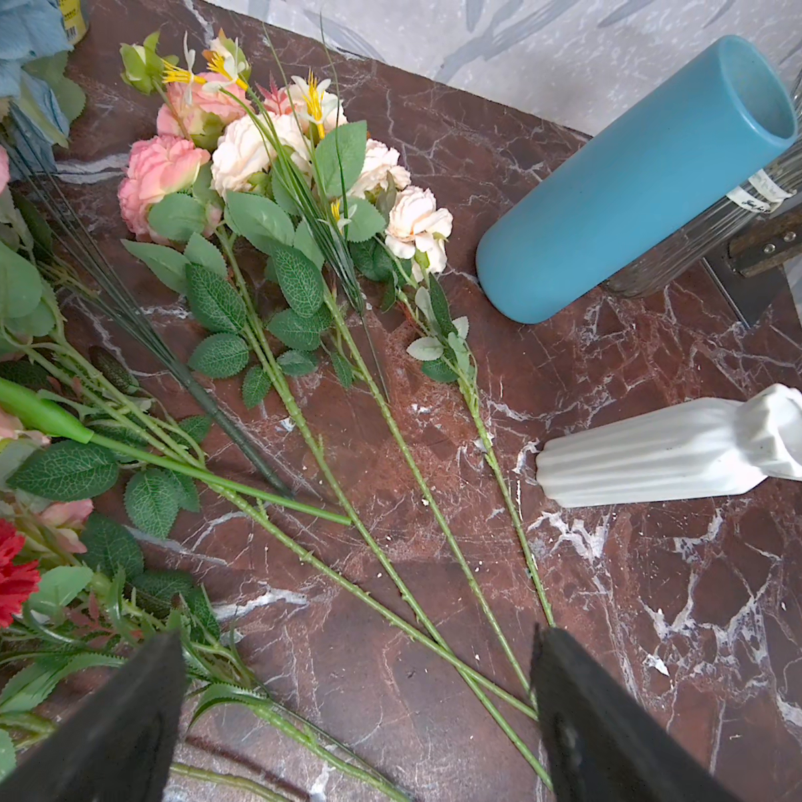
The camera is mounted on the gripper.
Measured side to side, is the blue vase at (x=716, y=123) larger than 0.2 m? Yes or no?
no
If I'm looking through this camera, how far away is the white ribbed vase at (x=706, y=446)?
Its depth is about 0.274 m.
